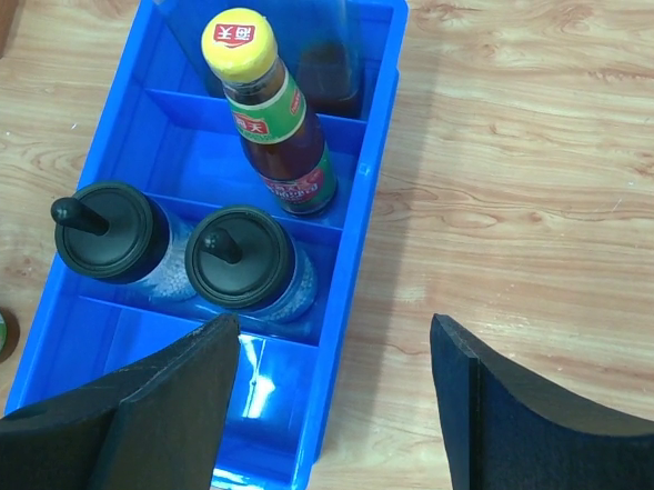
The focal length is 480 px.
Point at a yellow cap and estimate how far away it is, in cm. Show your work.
Position in the image: (240, 47)
Endpoints: (207, 62), (271, 29)
Apparent size = √((271 − 207)² + (62 − 29)²) = 72 px
Physical size ≈ 3.3 cm
Distance from the camera = focal length × physical size ÷ apparent size = 480 × 3.3 ÷ 72 = 22.0 cm
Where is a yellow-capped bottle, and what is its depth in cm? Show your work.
Position in the image: (272, 113)
Endpoints: (237, 128), (303, 95)
Apparent size = √((303 − 237)² + (128 − 95)²) = 74 px
Physical size ≈ 4.0 cm
Distance from the camera = focal length × physical size ÷ apparent size = 480 × 4.0 ÷ 74 = 25.9 cm
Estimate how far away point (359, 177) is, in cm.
31.4
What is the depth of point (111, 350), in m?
0.382
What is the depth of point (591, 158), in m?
0.393
